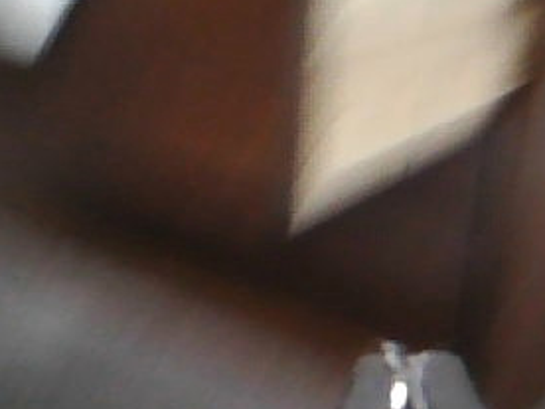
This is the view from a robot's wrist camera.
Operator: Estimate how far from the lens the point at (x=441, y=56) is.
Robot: The camera is 24.5 cm from the point at (x=441, y=56).
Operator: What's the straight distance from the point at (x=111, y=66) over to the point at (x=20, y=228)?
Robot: 25.3 cm
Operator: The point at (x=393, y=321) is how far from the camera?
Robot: I'd say 33.6 cm.
